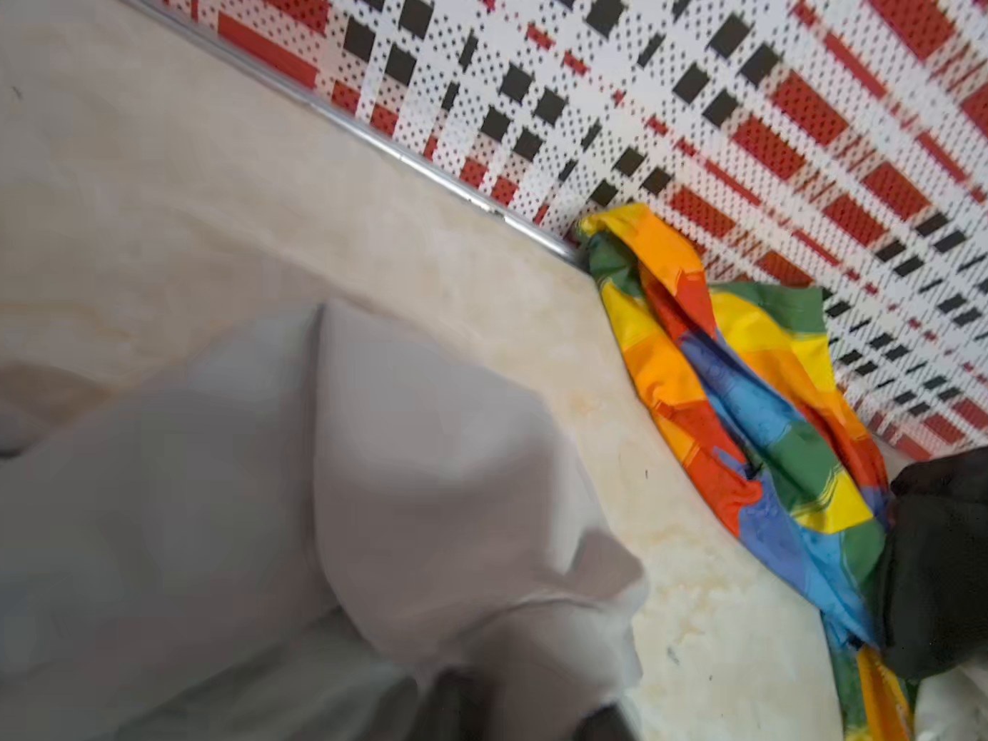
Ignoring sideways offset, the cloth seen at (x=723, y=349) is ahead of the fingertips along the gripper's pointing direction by 0.328 metres.
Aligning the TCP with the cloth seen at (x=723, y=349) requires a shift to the right.
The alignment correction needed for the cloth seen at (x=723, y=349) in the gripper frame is 0.181 metres right and 0.043 metres down.
